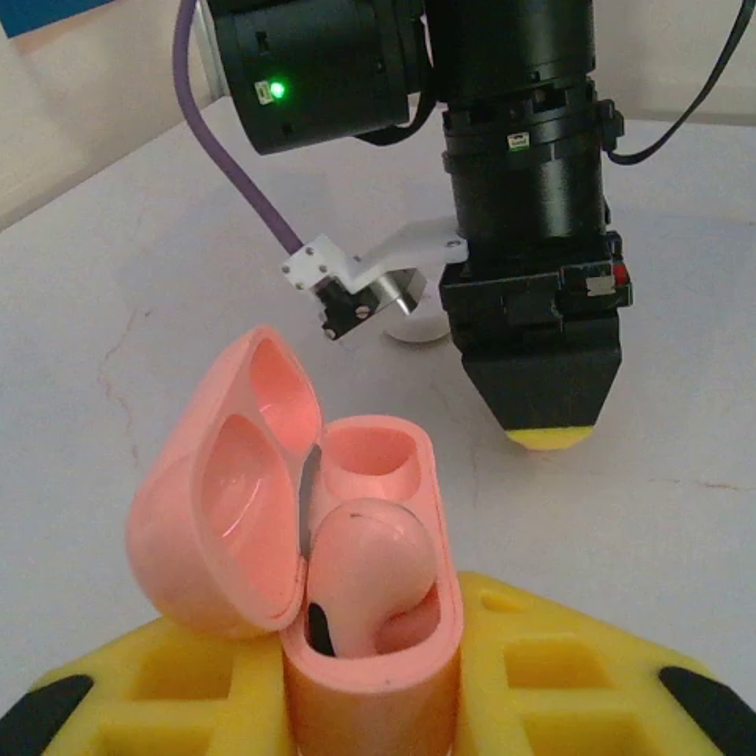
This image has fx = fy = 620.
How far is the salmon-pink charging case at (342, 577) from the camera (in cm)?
6.8
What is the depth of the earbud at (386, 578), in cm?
7.4
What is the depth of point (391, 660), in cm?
6.6
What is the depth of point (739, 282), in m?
0.386
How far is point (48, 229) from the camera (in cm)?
54.5
